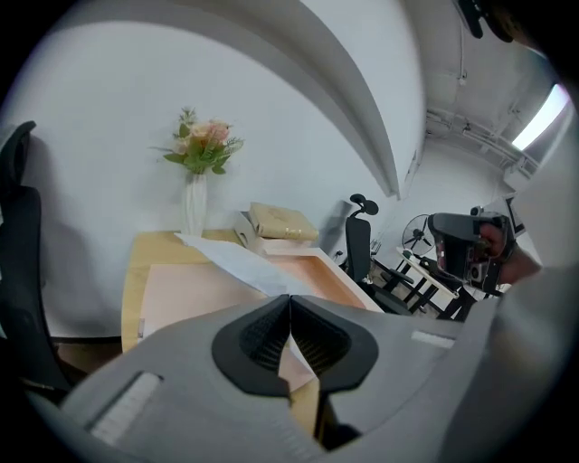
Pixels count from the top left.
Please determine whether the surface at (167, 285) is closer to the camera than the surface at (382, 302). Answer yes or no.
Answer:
Yes
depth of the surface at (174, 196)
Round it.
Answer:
The camera sees the surface at (174, 196) at a depth of 13 in.
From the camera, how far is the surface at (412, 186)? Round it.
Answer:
The surface at (412, 186) appears at a camera distance of 90 in.
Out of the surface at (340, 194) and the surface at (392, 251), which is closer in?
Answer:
In the comparison between the surface at (340, 194) and the surface at (392, 251), the closer to the camera is the surface at (340, 194).
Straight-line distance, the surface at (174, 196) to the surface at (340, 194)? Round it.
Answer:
Straight-line distance, the surface at (174, 196) to the surface at (340, 194): 38 in.
